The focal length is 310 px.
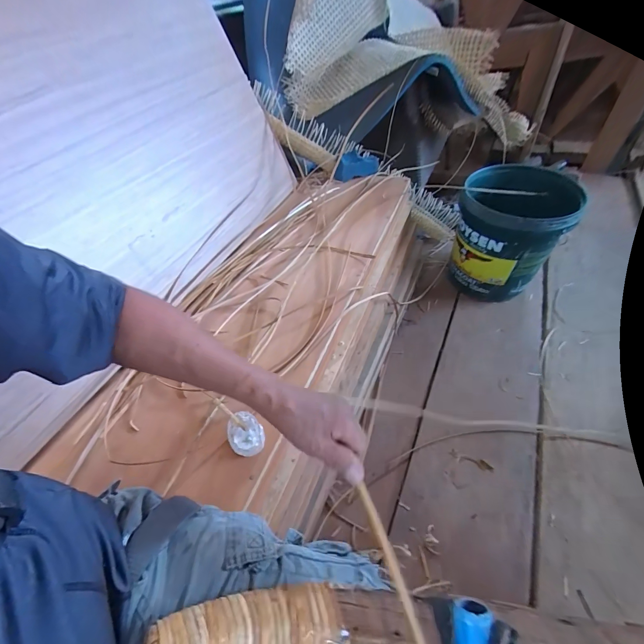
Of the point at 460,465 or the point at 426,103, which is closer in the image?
the point at 460,465

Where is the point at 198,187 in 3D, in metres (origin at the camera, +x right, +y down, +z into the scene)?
(-0.284, -0.310, 0.711)

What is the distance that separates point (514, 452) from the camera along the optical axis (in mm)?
734

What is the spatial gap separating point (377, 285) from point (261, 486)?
0.555 metres

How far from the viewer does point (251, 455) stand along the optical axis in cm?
46.2

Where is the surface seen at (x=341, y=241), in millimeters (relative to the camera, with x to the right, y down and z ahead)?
(50, -202, 771)

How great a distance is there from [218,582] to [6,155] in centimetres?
65.2

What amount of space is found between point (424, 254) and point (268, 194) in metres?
0.735

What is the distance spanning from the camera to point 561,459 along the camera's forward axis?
71.9 cm

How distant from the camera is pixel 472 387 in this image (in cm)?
87.3

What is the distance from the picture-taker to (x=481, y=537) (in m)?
0.618

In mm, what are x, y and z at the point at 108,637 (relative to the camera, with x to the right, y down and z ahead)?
(-159, 235, 230)

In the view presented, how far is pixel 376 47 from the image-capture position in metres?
1.152

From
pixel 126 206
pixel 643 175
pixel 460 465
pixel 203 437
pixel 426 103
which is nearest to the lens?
pixel 203 437

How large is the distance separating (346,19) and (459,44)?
376mm

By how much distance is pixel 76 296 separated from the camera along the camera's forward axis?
26.1cm

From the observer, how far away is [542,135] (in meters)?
1.974

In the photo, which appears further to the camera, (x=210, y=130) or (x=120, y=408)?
(x=210, y=130)

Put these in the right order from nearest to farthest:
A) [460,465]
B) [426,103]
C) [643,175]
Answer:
[460,465]
[426,103]
[643,175]

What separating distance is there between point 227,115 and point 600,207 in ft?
5.019

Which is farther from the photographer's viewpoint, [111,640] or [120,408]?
[120,408]

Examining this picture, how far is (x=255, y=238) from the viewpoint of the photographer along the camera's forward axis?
0.804 meters

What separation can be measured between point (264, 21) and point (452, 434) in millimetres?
1242
